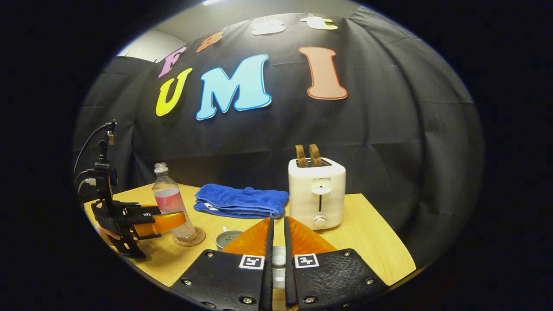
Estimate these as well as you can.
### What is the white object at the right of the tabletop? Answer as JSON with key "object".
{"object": "toaster"}

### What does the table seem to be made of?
Light-colored wood

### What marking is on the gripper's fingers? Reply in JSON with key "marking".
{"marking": "black and white square tags"}

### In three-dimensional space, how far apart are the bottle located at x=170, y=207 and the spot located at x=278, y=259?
0.239 meters

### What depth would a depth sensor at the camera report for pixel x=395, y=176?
0.354 meters

